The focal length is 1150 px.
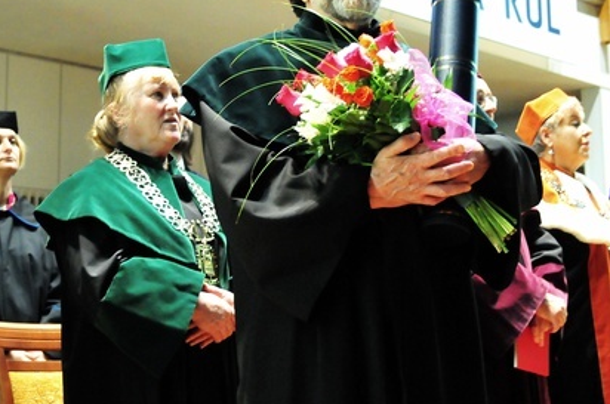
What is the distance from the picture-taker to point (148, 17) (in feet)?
21.0

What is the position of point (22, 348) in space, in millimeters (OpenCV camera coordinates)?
(-730, 379, 2991)

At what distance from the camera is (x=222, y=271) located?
3.20m

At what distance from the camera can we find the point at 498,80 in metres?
7.99

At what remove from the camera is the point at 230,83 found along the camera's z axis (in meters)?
2.23

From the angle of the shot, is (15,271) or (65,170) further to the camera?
(65,170)

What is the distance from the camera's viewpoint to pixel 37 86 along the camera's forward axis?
7.09 metres

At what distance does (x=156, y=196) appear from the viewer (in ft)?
10.5

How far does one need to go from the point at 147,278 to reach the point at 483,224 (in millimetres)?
1199

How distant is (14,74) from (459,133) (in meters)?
5.49

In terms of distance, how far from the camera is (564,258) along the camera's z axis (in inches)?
165

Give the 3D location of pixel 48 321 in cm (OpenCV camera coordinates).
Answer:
(-98, 46, 440)

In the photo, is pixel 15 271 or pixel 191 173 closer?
pixel 191 173

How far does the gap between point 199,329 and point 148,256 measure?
0.80 ft

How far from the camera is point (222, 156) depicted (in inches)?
82.5

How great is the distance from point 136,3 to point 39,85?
1.28m

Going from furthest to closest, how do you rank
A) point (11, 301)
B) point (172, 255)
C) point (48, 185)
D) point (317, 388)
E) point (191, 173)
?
point (48, 185) > point (11, 301) > point (191, 173) > point (172, 255) > point (317, 388)

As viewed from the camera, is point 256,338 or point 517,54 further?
point 517,54

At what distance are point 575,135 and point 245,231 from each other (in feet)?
8.74

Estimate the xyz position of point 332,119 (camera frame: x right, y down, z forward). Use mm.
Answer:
(45, -135, 1867)

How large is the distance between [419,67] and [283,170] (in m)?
0.32

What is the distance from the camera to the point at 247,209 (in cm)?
197

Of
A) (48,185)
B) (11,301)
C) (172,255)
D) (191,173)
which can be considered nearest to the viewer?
(172,255)
